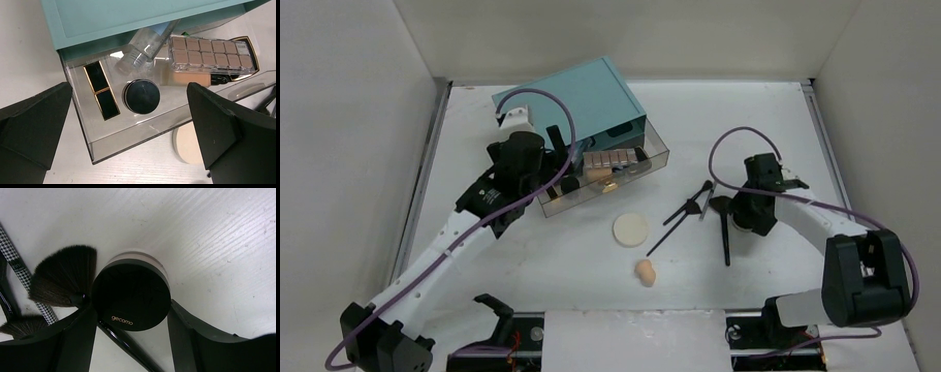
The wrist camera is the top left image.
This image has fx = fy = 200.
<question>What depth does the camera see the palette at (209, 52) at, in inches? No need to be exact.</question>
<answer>11 inches</answer>
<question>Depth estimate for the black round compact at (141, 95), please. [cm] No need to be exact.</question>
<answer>25 centimeters</answer>
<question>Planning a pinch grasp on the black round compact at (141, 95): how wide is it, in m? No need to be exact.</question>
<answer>0.05 meters</answer>
